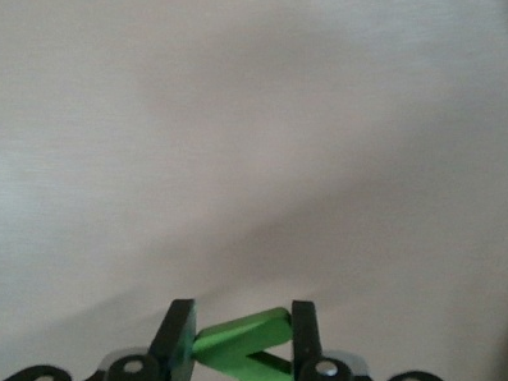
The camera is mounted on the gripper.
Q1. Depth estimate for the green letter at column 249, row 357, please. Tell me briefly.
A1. Around 5.9 inches.

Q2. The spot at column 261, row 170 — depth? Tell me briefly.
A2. Roughly 7.9 inches from the viewpoint.

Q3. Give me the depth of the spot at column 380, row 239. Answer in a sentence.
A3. Its depth is about 8.2 inches.

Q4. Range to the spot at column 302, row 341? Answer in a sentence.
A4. The depth is 5.3 inches.

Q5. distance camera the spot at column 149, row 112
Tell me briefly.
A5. Looks like 7.6 inches.

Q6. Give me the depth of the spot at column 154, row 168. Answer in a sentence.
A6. Its depth is about 7.7 inches.

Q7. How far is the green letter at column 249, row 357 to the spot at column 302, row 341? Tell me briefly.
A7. Somewhere around 0.9 inches.

